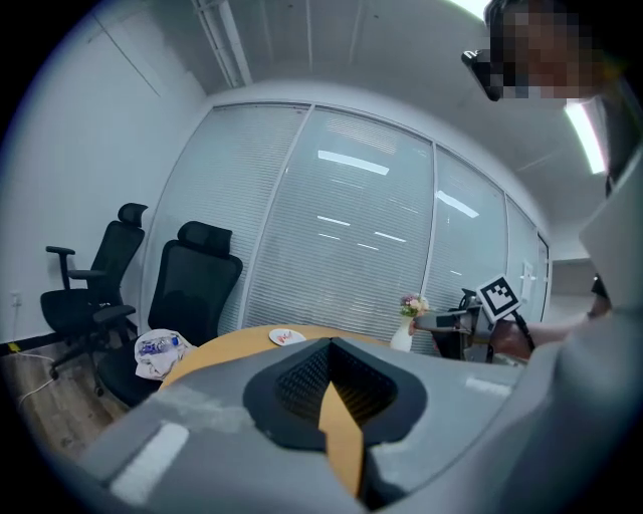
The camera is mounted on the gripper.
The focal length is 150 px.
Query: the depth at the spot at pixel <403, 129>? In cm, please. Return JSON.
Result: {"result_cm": 94.0}
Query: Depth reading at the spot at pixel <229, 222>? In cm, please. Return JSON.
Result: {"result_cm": 86.8}
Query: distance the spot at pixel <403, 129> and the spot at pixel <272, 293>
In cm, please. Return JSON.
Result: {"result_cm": 161.6}
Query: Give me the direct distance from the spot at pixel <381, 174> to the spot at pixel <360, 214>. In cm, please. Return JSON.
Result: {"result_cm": 34.4}
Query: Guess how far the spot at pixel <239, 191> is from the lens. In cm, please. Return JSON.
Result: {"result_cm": 87.9}
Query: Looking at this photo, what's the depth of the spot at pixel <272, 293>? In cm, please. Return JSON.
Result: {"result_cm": 87.0}
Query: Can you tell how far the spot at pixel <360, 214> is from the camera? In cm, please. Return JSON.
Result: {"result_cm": 89.6}
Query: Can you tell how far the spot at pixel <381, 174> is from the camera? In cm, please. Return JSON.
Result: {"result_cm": 91.2}
